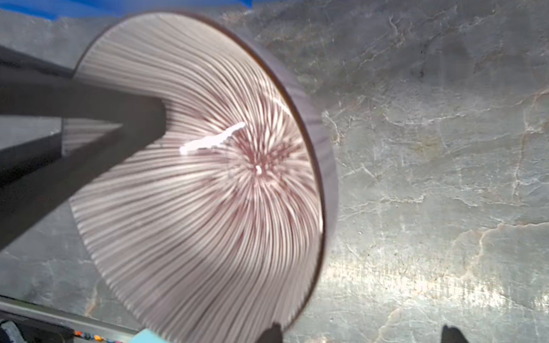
Input: Which is closest to the camera between the point at column 306, row 287 and the point at column 83, row 152?
A: the point at column 83, row 152
B: the point at column 306, row 287
Output: B
Input: Which is closest to the camera between the point at column 535, row 219 and the point at column 203, row 332?
A: the point at column 203, row 332
B: the point at column 535, row 219
Output: A
Input: Which is closest to the camera between the point at column 491, row 332 and the point at column 152, row 246?
A: the point at column 152, row 246
B: the point at column 491, row 332
Output: A
Input: i need the depth for the point at column 315, row 250
A: 13.5 inches
B: 8.2 inches
C: 4.9 inches
Output: C
